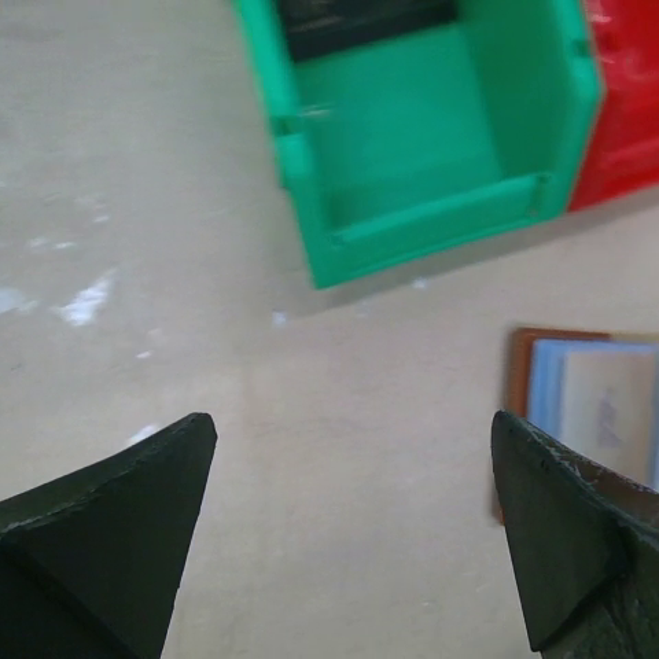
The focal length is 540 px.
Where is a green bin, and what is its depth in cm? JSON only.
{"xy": [435, 137], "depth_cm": 26.2}
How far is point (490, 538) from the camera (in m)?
0.28
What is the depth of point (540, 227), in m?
0.28
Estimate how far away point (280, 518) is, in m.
0.26
